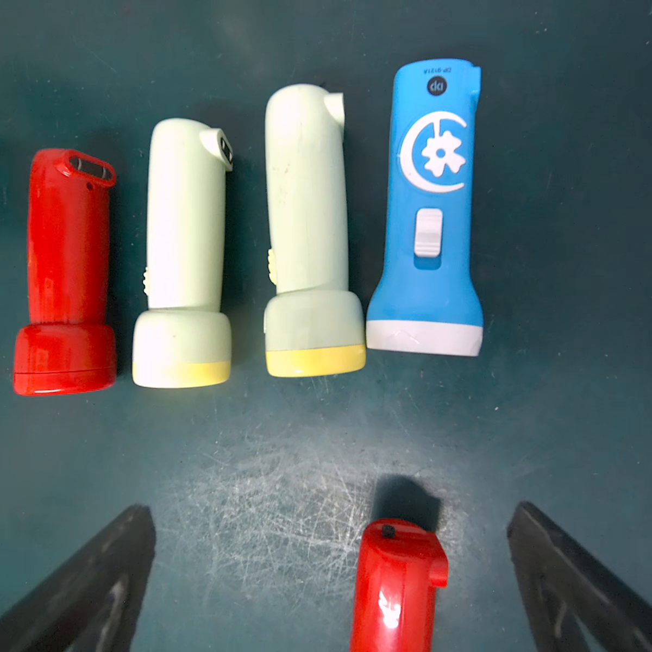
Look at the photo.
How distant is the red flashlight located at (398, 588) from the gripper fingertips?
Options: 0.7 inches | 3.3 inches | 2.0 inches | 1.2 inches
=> 3.3 inches
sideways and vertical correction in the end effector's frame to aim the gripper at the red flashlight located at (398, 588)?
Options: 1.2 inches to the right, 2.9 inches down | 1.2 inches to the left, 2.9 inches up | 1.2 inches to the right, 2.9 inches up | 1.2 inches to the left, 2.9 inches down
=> 1.2 inches to the right, 2.9 inches down
